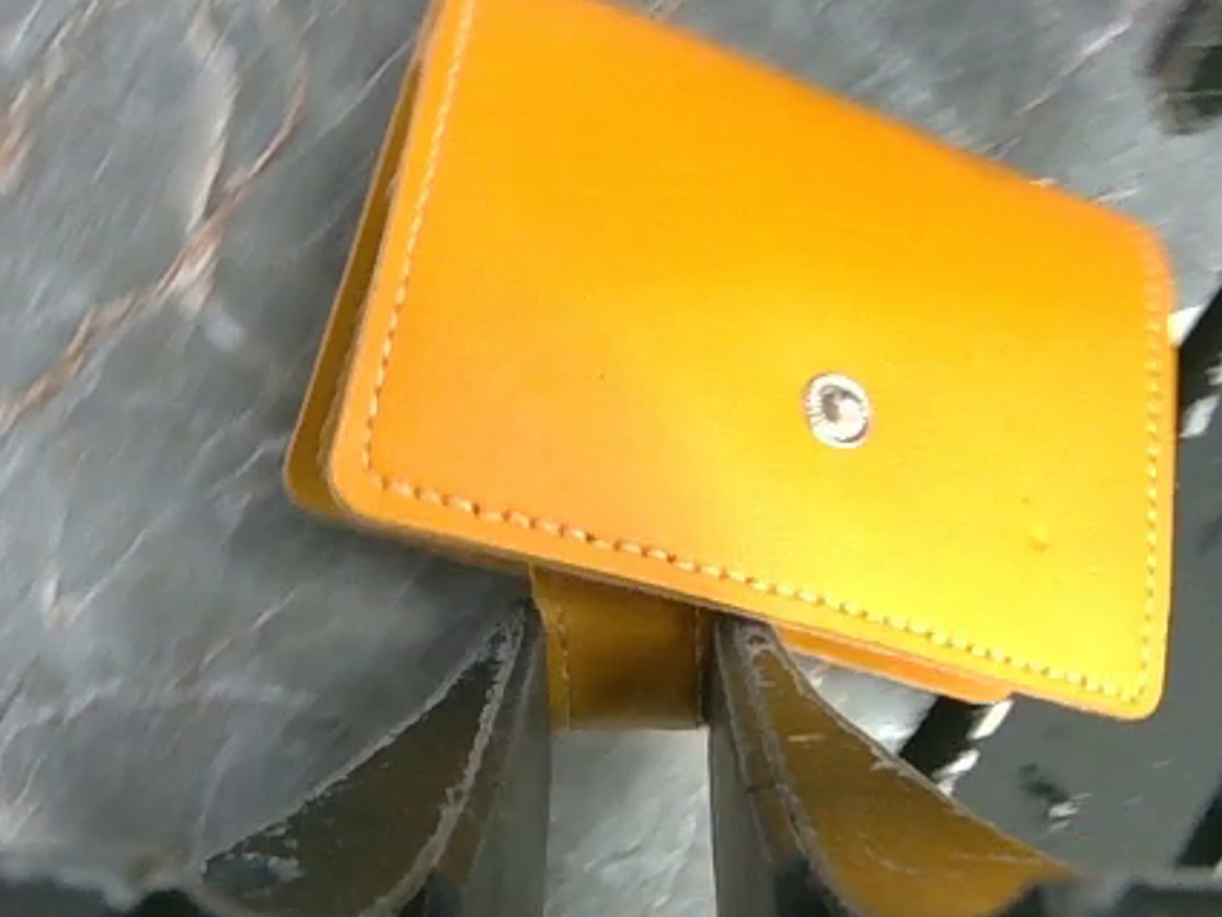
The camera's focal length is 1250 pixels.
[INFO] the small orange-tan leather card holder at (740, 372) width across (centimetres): 11
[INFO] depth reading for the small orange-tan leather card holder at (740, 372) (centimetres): 14
